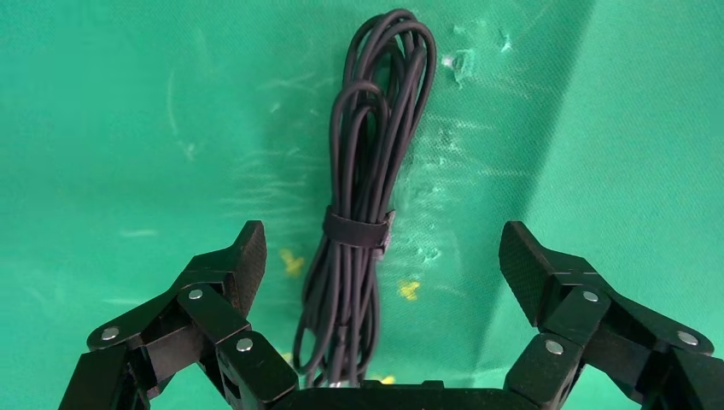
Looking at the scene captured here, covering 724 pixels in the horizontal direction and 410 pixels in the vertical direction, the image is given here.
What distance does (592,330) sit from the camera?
9.0 cm

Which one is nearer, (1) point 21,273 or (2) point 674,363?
(2) point 674,363

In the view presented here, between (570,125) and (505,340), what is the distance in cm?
12.1

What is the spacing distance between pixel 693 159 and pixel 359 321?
0.182m

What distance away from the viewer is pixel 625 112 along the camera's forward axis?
17.5 cm

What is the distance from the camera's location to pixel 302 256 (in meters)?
0.200

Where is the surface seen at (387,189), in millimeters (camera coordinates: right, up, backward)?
(11, 9, -166)

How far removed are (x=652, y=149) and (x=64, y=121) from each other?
292 millimetres

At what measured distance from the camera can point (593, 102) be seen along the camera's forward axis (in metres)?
0.174

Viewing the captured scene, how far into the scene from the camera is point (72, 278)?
20.8 centimetres

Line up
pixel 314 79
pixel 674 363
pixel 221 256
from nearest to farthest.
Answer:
pixel 674 363 < pixel 221 256 < pixel 314 79

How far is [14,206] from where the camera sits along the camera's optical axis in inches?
7.80

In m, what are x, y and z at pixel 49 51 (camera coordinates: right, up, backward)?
(-0.151, 0.076, -0.177)

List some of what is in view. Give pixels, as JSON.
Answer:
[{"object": "data cable", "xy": [362, 214]}]

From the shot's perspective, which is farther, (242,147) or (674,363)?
(242,147)

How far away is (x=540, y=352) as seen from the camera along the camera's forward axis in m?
0.082

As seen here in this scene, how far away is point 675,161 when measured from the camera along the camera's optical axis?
180 mm

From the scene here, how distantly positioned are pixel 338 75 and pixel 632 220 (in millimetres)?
165
